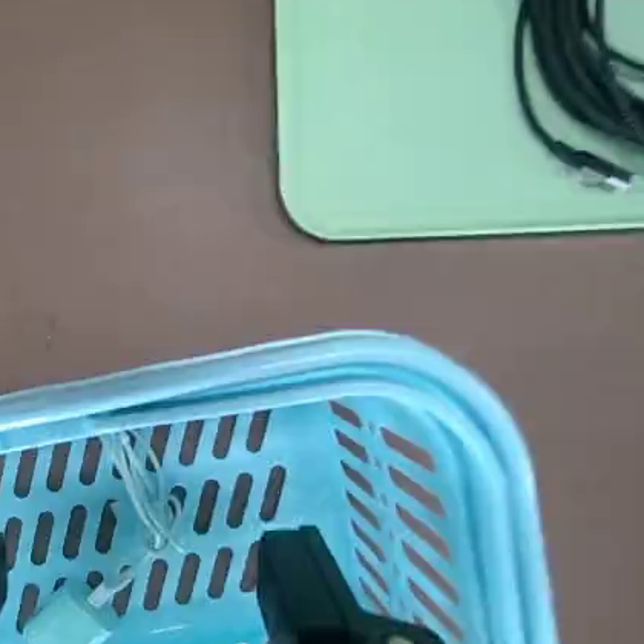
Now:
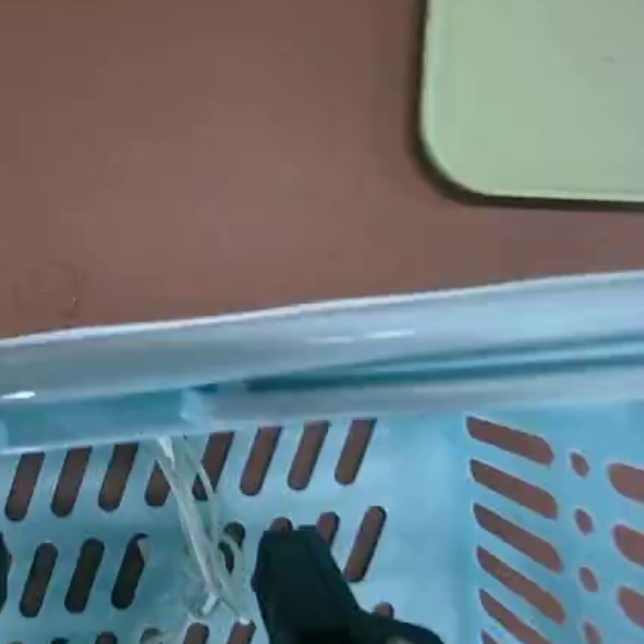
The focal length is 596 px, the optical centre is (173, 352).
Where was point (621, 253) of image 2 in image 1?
[435, 272]
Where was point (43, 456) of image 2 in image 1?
[37, 450]
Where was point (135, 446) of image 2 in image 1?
[101, 439]
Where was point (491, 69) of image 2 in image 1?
[330, 149]
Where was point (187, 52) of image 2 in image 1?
[112, 156]
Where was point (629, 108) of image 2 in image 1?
[430, 169]
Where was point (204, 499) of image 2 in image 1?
[154, 471]
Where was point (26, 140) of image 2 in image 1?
[4, 228]
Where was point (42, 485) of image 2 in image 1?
[38, 470]
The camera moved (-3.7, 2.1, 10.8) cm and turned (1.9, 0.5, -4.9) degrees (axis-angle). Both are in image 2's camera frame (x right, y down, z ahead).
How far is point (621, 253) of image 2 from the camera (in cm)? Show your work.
In image 1: (435, 272)
Lens distortion: small
Corrected for the turn = (435, 272) rotated by (-1.9, -0.5, 4.9) degrees = (433, 315)
Parallax in x = 433 - 621 = -188 px
Pixels from centre = 433 - 173 = 260 px
Depth = (focal length · move right - pixels from centre · move ahead) / parallax = (596 · (-3.7) - 260 · 10.8) / (-188) = (-2205.2 - 2808) / (-188) = -5013.2 / (-188) = 26.7 cm
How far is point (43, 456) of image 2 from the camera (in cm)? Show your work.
In image 1: (37, 450)
Lens distortion: small
Corrected for the turn = (37, 450) rotated by (-1.9, -0.5, 4.9) degrees = (22, 458)
Parallax in x = 22 - 43 = -21 px
Pixels from centre = 22 - 173 = -151 px
Depth = (focal length · move right - pixels from centre · move ahead) / parallax = (596 · (-3.7) - (-151) · 10.8) / (-21) = (-2205.2 - (-1630.8)) / (-21) = -574.4 / (-21) = 27.4 cm
